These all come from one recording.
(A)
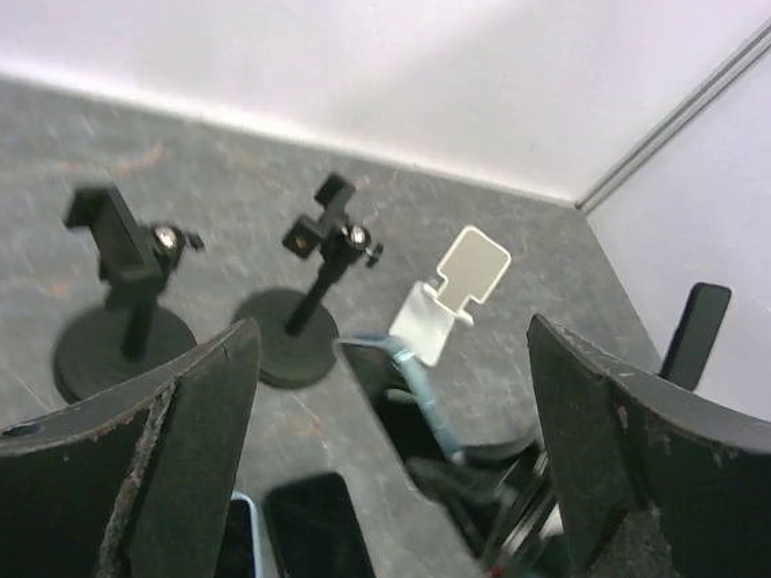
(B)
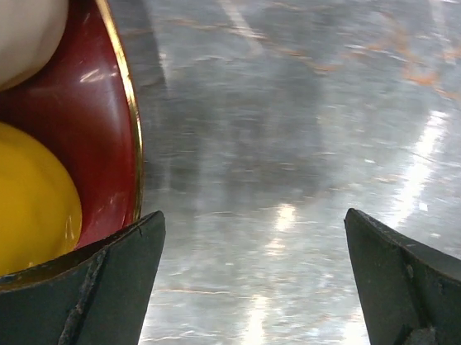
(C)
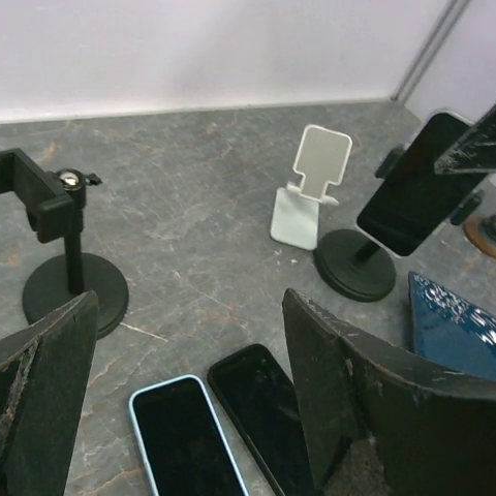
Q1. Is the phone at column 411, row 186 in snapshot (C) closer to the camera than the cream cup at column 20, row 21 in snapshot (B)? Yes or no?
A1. No

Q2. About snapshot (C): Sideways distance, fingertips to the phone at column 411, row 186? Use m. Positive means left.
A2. -0.214

